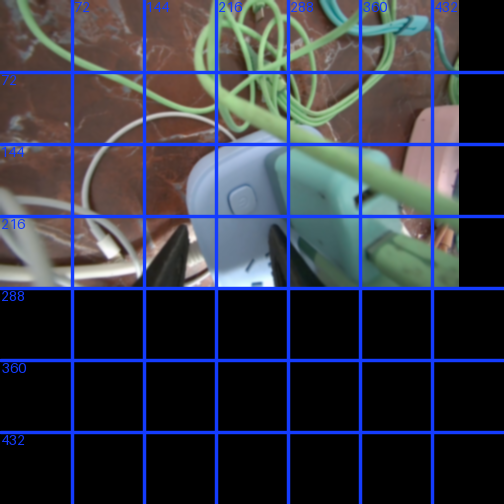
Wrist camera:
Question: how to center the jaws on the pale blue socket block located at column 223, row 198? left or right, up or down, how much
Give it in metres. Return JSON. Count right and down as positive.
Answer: {"right_m": -0.002, "down_m": -0.025}

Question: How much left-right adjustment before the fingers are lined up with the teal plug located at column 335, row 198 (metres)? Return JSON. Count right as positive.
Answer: {"right_m": 0.035}

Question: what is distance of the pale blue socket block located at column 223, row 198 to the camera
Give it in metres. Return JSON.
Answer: {"value_m": 0.086}

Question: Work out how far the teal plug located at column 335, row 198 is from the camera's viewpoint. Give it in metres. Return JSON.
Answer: {"value_m": 0.051}

